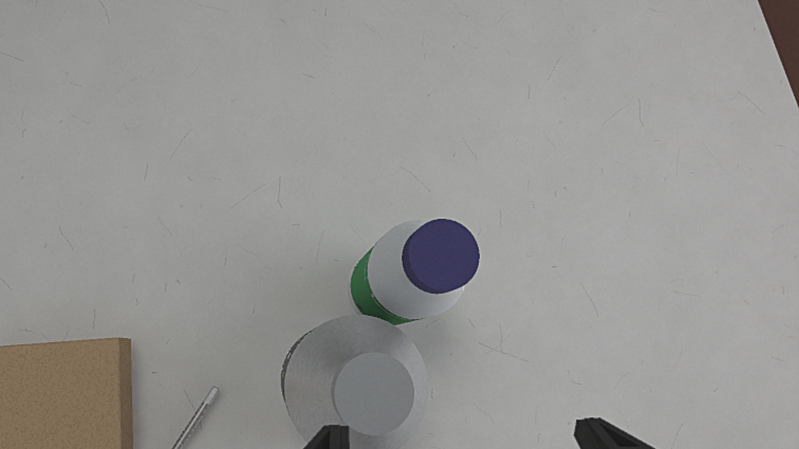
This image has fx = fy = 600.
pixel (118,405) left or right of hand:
left
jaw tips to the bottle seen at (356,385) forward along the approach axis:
0.084m
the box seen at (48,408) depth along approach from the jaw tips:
0.154m
